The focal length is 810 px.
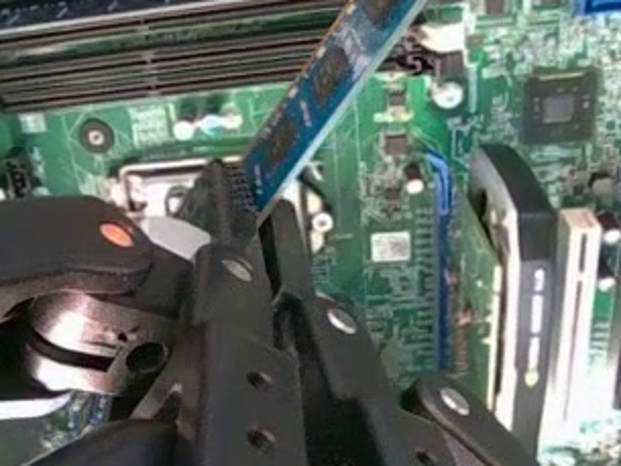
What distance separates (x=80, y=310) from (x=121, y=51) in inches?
6.16

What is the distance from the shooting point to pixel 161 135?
26.6cm

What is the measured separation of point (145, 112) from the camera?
0.262 m

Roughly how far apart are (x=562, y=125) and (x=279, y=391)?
0.198 meters

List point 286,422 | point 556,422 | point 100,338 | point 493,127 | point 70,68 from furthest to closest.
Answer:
point 556,422
point 493,127
point 70,68
point 100,338
point 286,422

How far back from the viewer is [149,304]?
0.378 feet

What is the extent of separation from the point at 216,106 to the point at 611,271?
0.465ft

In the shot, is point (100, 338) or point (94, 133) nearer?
point (100, 338)

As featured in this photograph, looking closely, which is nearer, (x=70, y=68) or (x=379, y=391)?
(x=379, y=391)

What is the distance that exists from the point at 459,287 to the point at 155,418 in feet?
0.574

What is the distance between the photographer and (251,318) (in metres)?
0.114

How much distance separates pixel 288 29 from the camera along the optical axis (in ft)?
0.811

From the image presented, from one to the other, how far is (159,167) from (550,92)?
0.125 meters

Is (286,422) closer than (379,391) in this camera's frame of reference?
Yes

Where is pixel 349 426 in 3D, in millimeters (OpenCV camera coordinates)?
(5, 25, 105)

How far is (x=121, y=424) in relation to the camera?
0.087m

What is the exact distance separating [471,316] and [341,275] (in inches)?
2.52

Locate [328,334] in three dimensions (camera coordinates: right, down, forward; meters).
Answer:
(0.003, 0.016, 0.125)

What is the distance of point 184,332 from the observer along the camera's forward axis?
10.7 cm

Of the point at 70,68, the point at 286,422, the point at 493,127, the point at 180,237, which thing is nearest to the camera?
the point at 286,422

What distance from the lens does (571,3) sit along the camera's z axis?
25.2 cm

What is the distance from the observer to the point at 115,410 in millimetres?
113

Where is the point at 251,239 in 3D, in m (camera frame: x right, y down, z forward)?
(-0.011, 0.001, 0.142)
